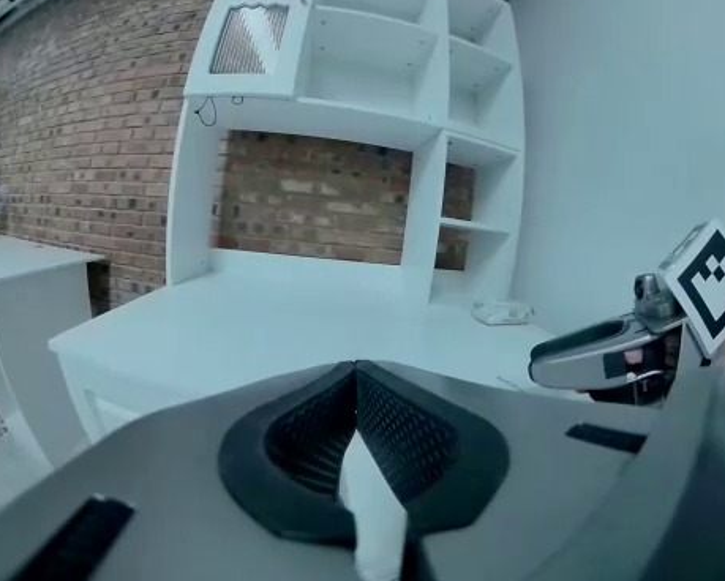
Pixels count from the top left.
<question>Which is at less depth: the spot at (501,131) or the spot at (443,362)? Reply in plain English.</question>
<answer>The spot at (443,362).</answer>
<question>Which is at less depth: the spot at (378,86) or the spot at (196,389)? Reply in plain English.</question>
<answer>The spot at (196,389).</answer>
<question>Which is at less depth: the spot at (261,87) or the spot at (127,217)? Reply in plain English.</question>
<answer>The spot at (261,87).</answer>
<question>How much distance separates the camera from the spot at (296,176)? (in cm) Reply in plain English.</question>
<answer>I'd say 77.6 centimetres.</answer>
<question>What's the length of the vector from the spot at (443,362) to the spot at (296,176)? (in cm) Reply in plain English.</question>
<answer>~75.5 centimetres</answer>
